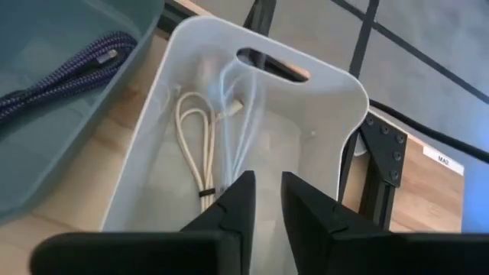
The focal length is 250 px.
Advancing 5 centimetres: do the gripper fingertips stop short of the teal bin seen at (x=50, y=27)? Yes.
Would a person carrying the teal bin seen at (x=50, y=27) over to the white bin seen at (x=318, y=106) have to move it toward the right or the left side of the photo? Right.
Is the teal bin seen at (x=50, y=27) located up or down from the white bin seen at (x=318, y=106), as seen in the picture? Up.
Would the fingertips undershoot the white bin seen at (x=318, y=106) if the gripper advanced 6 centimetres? Yes.
